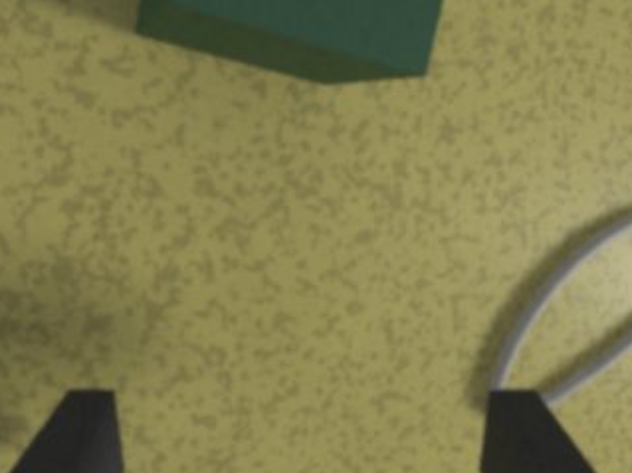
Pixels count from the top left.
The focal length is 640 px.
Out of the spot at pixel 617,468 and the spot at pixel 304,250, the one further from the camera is the spot at pixel 617,468.
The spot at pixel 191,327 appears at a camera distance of 5.9 inches.
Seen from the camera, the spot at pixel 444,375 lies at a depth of 7.2 inches.
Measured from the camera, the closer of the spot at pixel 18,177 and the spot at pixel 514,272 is the spot at pixel 18,177.
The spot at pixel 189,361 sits 6.0 inches from the camera.
